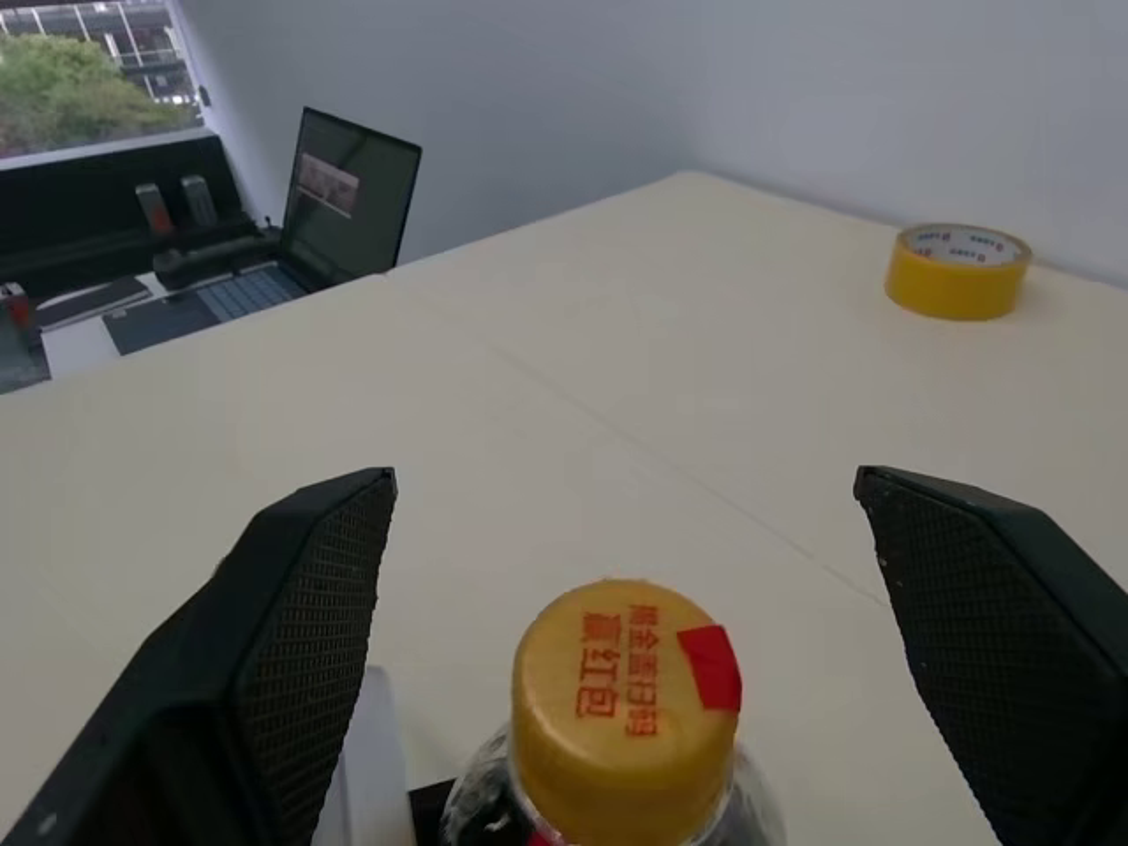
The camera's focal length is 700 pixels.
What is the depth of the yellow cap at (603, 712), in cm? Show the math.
Physical size ≈ 2.9 cm
Edges: (512, 712), (737, 712)
Size in pixels = 737 − 512 = 225 px
Distance = focal length × physical size ÷ size in pixels = 700 × 2.9 ÷ 225 = 9.0 cm
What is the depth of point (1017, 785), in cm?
6.9
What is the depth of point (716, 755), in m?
0.086
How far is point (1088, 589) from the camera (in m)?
0.066
